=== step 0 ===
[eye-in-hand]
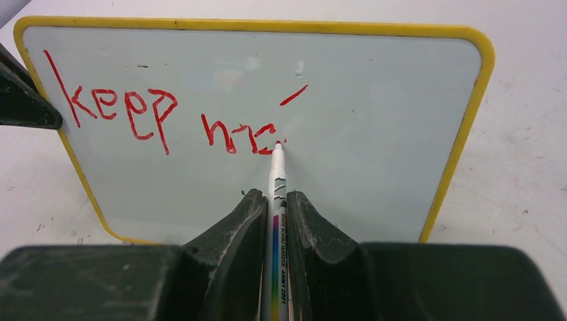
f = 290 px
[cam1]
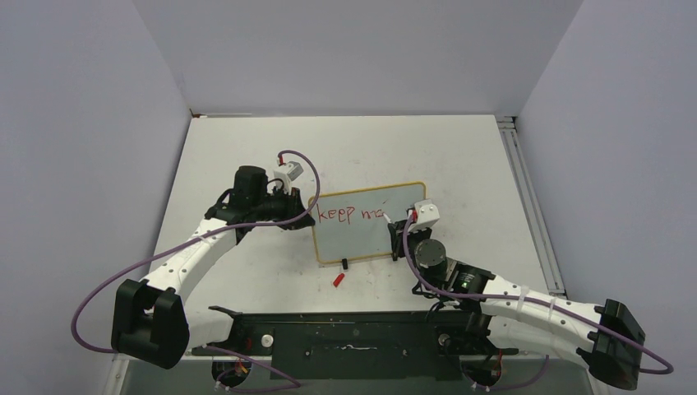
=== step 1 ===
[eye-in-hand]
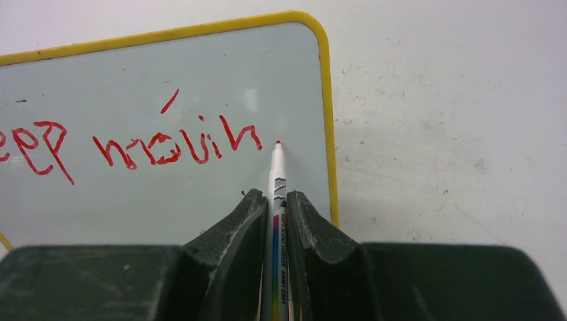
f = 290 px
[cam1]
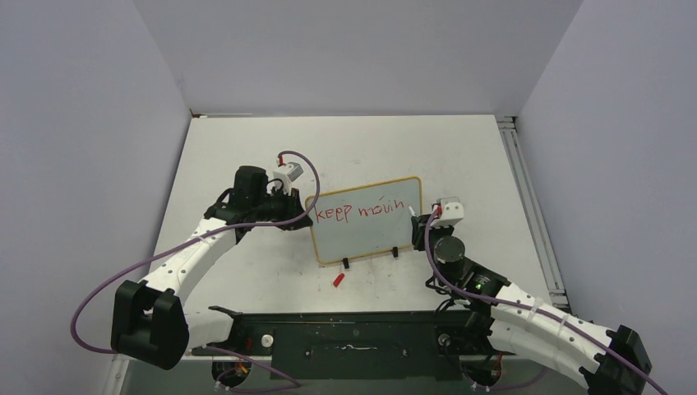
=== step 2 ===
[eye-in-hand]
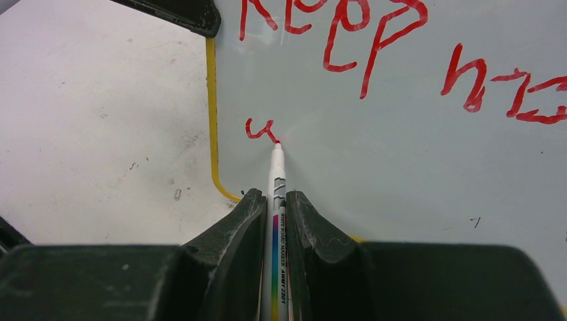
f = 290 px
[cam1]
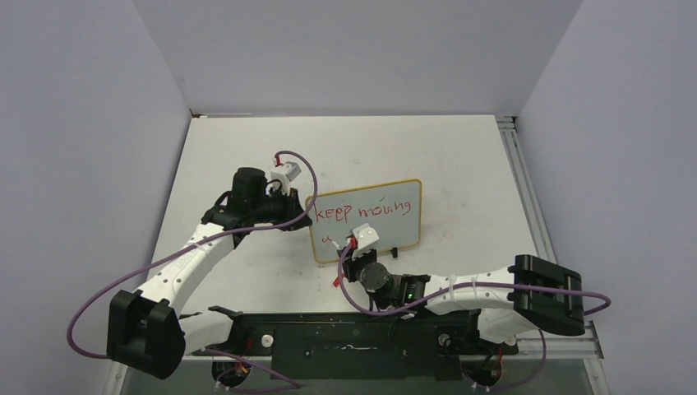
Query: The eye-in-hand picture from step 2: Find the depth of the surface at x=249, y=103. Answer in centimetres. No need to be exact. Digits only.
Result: 19
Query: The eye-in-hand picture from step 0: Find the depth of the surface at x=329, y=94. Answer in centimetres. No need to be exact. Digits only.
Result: 18
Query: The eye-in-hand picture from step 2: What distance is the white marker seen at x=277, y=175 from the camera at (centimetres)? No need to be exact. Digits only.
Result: 16
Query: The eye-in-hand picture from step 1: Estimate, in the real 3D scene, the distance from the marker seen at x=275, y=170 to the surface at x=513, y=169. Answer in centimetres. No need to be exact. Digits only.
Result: 30
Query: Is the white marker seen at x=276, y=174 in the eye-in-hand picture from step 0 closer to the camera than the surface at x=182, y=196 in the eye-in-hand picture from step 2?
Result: Yes
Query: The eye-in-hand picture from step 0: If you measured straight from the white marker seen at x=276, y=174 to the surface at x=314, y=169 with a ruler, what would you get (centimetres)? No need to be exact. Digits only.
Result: 5
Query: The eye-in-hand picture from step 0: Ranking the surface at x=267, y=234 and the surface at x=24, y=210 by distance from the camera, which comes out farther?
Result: surface at x=24, y=210
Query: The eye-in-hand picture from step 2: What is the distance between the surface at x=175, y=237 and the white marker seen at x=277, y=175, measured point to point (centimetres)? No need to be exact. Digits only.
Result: 15
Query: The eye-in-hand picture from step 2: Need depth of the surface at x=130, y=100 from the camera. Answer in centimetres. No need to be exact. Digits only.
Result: 33
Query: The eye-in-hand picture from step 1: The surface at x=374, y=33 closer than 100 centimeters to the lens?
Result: Yes
